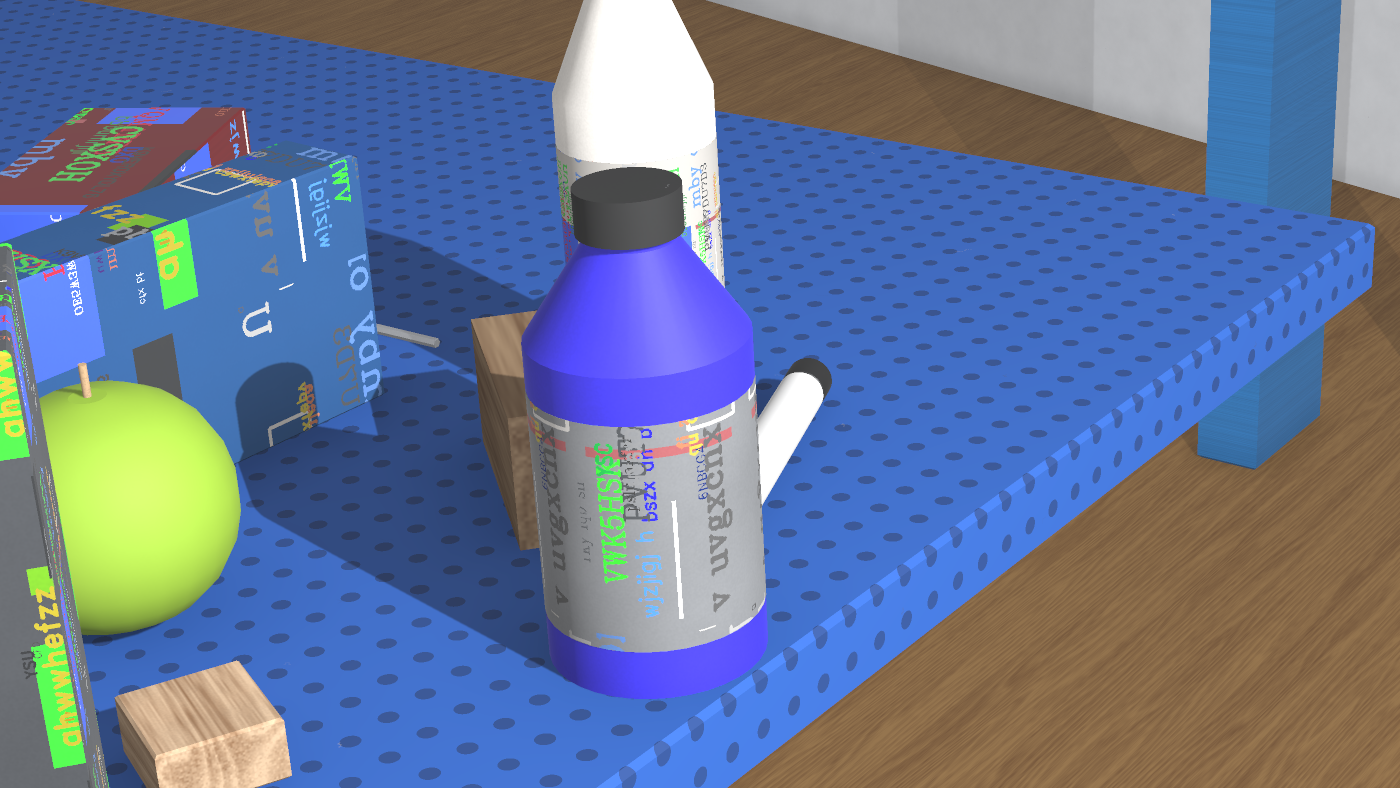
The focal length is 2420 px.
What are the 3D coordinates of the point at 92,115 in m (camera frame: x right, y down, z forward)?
(-0.240, -0.110, 0.957)

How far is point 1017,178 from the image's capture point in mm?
1064

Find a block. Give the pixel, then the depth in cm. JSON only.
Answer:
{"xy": [204, 732], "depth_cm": 63.6}

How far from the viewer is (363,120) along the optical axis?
3.933 ft

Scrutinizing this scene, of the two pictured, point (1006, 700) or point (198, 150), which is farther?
point (1006, 700)

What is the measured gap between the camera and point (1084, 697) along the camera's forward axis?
2.25 m

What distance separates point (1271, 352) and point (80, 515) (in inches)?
18.42

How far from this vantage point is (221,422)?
0.82m

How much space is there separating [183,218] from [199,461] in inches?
4.69

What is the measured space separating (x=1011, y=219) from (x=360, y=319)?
29.8 cm

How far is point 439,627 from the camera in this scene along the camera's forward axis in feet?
2.36

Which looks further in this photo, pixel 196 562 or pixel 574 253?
pixel 196 562

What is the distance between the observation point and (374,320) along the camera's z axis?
87.0cm

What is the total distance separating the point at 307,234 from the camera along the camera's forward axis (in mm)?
836

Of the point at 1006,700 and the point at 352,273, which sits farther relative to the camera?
the point at 1006,700

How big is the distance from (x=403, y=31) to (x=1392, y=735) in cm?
286.4

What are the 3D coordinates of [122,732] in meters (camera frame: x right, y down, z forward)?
(-0.157, 0.092, 0.659)

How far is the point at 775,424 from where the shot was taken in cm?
80.2
